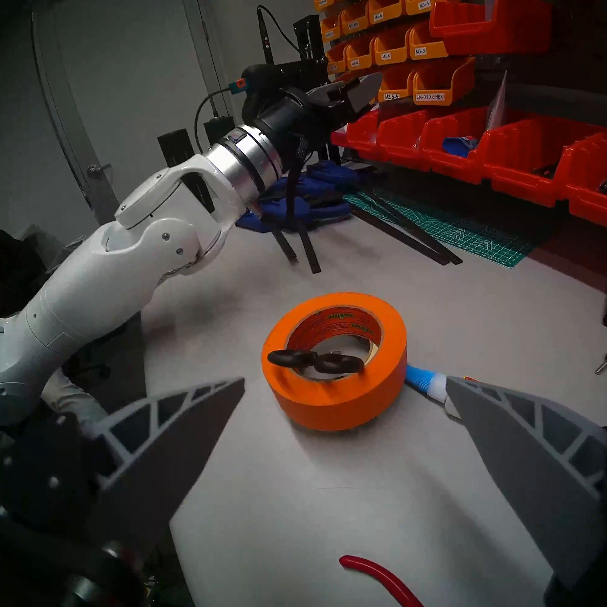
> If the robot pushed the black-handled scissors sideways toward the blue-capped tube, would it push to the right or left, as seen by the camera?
right
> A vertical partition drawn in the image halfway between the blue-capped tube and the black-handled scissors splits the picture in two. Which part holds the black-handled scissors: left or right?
left
